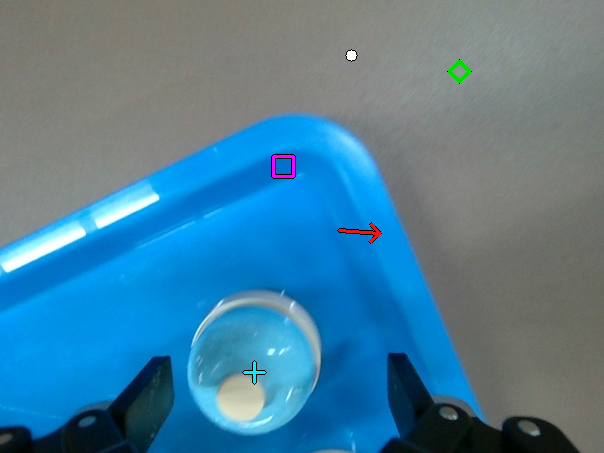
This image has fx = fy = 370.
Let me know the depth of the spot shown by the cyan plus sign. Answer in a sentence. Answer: Seen from the camera, the spot shown by the cyan plus sign lies at a depth of 0.158 meters.
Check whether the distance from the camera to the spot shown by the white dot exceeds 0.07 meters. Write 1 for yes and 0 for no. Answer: 1
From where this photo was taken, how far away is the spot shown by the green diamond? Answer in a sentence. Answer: In camera coordinates, the spot shown by the green diamond has a depth of 0.169 meters.
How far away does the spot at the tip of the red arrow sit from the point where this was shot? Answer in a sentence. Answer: The spot at the tip of the red arrow is at a depth of 0.150 meters.
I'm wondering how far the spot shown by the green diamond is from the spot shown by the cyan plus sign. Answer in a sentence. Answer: The spot shown by the cyan plus sign and the spot shown by the green diamond are 0.165 meters apart.
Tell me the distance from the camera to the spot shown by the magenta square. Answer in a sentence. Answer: As far as I can tell, the spot shown by the magenta square is 0.162 meters from the camera.
